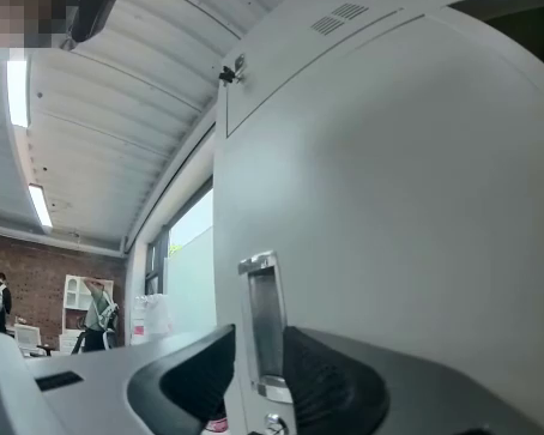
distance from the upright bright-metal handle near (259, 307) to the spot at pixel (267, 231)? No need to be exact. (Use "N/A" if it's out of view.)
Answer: 2 inches.
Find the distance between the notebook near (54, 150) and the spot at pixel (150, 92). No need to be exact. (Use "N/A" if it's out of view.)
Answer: N/A
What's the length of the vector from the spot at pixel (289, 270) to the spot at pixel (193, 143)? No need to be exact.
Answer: 74 inches.
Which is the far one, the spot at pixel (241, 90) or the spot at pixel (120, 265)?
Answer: The spot at pixel (120, 265).
